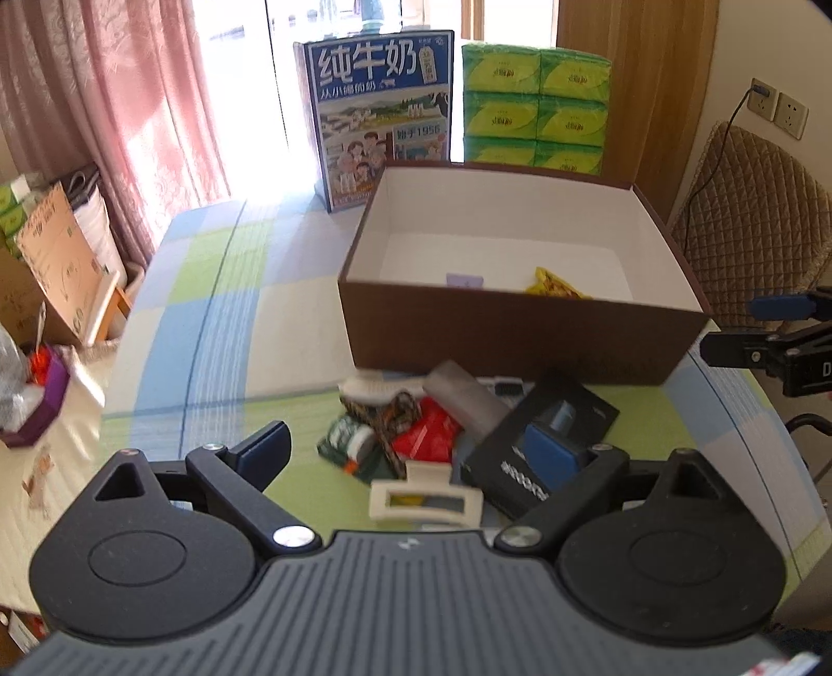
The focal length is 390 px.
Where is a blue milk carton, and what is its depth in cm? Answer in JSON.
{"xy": [377, 120], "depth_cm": 51.8}
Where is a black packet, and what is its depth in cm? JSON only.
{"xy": [503, 457], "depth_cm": 28.3}
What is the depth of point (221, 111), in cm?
116.8
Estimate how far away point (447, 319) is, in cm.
32.3
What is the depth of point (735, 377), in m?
0.361
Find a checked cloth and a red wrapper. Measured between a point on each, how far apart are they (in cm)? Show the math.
Checked cloth: pixel (219, 312), depth ≈ 45.9 cm
Red wrapper: pixel (429, 432), depth ≈ 31.9 cm
Gap in the image plane ≈ 28.4 cm
Depth gap = 45.9 - 31.9 = 14.0 cm
Total distance = √(gap in the image plane² + depth gap²) = √(28.4² + 14.0²) = 31.7 cm
